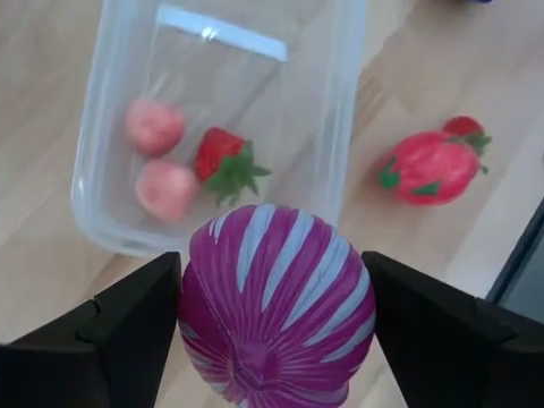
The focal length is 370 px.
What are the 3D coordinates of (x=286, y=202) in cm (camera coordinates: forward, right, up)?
(23.1, 0.8, 0.1)

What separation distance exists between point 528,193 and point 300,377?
11.80 inches

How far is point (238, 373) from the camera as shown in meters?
0.085

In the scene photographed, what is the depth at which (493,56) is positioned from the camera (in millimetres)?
298

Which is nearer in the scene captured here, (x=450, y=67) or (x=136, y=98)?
(x=136, y=98)

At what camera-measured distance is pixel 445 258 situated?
0.897 feet

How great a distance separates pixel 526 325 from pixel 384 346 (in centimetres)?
3.6

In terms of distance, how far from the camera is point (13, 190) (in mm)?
177

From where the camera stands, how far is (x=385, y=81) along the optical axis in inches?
10.26

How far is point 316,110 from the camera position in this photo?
0.241 metres

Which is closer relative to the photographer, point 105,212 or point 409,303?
point 409,303

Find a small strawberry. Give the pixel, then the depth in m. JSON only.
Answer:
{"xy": [226, 159], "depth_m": 0.190}

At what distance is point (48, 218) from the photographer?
0.597 ft

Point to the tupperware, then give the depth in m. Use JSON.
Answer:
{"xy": [336, 147], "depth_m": 0.245}

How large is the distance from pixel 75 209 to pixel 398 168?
183 millimetres

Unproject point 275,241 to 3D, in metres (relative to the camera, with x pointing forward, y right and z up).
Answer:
(0.087, 0.001, -0.009)

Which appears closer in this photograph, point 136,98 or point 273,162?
point 136,98

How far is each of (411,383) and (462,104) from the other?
25.6cm

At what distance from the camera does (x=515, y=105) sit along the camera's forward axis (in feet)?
0.998
